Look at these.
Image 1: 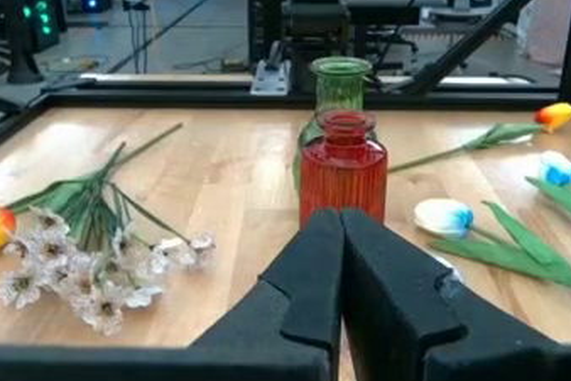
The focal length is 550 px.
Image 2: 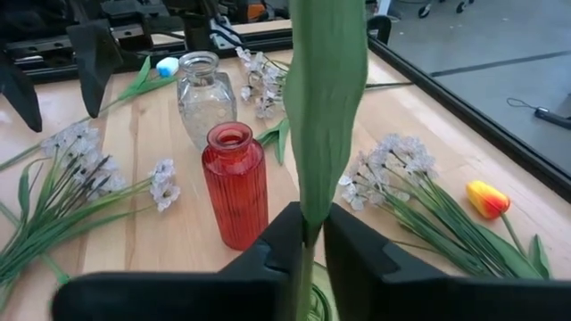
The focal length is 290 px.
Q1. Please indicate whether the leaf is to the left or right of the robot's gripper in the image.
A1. right

